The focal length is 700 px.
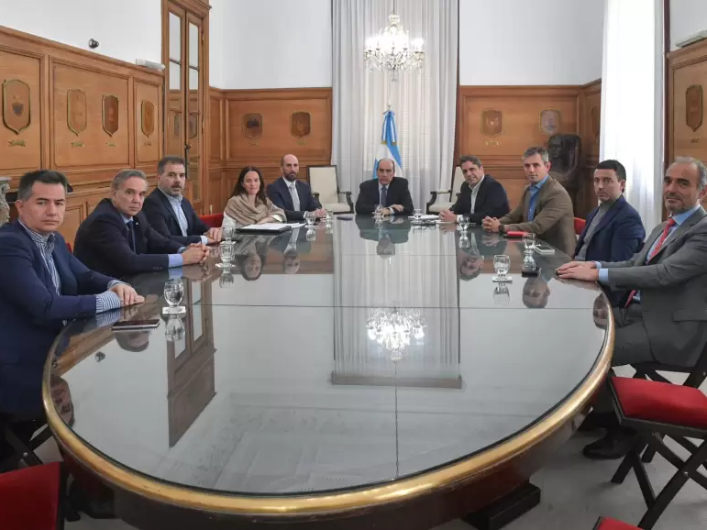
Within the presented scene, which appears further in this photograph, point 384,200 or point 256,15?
point 256,15

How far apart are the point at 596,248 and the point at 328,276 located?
1.63m

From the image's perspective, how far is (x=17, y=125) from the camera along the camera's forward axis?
5829 millimetres

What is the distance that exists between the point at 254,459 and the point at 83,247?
8.04ft

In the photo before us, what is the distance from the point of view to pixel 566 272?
10.5 ft

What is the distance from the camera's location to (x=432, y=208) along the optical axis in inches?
367

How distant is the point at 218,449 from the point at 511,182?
9.57 metres

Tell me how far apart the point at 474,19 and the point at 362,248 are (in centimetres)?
699

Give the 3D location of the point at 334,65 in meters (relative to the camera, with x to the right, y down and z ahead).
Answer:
(-0.29, -2.98, 10.43)

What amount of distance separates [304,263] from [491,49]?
7.52 meters

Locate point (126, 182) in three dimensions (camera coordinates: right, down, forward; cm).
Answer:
(-112, -40, 345)

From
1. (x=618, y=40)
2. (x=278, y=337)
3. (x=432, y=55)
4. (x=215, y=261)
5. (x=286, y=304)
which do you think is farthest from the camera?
(x=432, y=55)

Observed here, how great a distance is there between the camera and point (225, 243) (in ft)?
12.5

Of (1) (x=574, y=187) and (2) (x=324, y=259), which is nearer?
(2) (x=324, y=259)

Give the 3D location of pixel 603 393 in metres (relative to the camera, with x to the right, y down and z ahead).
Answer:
(1.06, 0.55, 2.96)

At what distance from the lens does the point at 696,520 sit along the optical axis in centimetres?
249

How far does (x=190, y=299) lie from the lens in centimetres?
279

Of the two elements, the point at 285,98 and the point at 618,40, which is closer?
the point at 618,40

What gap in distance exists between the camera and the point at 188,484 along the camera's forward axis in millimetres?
1203

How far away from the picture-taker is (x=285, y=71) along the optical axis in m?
10.6

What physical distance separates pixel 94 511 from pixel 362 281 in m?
1.46

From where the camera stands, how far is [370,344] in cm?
207

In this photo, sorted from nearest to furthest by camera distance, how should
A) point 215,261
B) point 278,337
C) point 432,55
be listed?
point 278,337, point 215,261, point 432,55
